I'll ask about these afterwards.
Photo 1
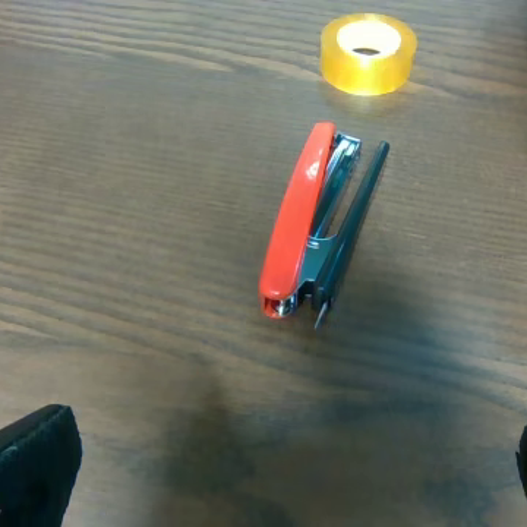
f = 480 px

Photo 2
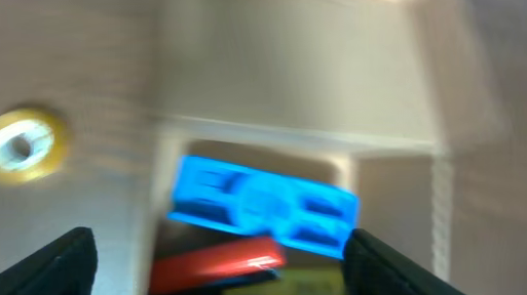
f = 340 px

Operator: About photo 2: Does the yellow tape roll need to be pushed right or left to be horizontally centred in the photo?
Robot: right
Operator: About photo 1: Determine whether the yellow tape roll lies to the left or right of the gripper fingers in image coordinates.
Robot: right
